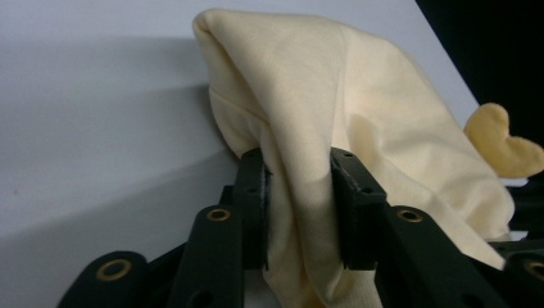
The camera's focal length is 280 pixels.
| depth gap pixel <429, 75> vs pixel <352, 162> | 9 inches |
| sensor-to-pixel <227, 23> distance | 4 inches |
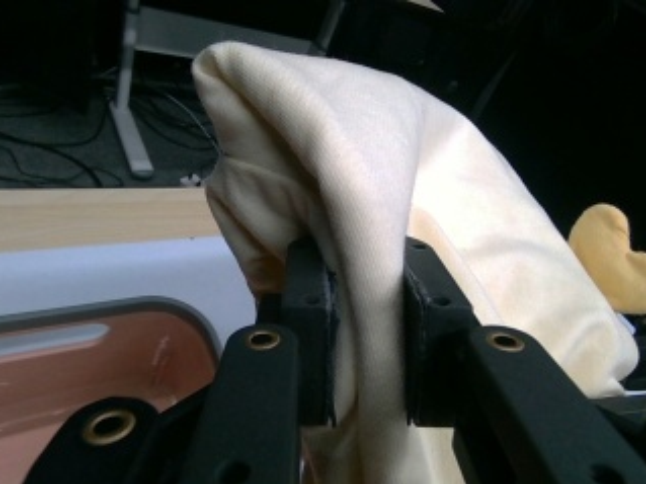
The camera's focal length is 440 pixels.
| sensor-to-pixel <501, 284> distance | 6 inches |
